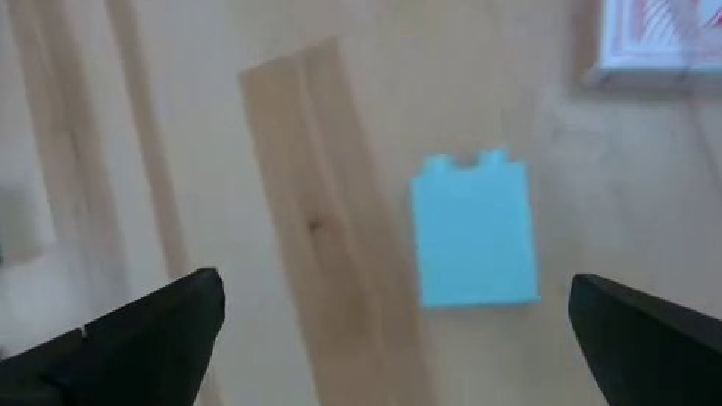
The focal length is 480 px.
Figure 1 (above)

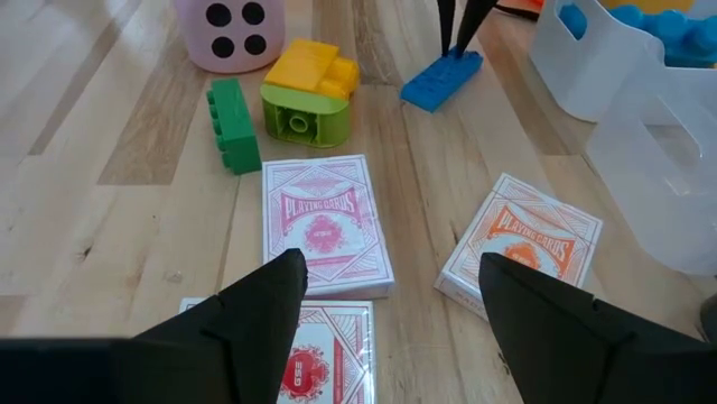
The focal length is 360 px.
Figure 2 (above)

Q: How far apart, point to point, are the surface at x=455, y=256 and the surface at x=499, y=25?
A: 32.7 centimeters
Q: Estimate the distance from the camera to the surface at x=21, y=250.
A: 20.0 centimeters
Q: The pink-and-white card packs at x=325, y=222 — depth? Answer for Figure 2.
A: 20.5 centimeters
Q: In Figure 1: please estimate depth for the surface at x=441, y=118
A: 15.4 centimeters
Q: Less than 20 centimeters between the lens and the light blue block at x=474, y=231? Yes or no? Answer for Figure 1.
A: yes
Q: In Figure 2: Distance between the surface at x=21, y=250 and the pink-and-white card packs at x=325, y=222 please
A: 16.8 centimeters
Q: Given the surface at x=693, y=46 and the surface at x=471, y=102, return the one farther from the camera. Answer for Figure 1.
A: the surface at x=471, y=102
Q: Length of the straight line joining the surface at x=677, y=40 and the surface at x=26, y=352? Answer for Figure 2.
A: 41.6 centimeters
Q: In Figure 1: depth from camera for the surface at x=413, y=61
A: 15.7 centimeters
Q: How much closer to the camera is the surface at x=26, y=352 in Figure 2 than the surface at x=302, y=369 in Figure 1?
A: 12.3 centimeters
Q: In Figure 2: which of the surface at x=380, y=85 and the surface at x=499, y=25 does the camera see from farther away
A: the surface at x=499, y=25
